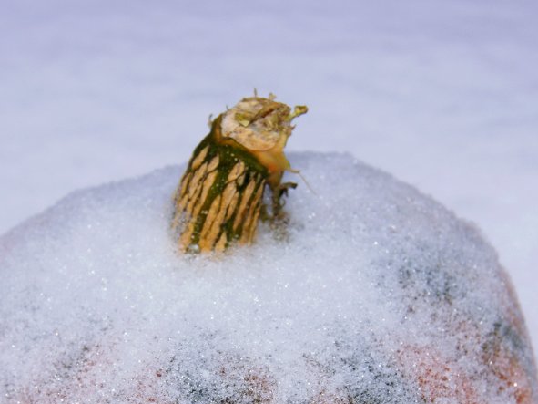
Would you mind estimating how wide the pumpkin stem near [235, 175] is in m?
0.037
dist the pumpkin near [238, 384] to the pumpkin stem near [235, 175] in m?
0.072
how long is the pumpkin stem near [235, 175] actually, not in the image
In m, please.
0.061
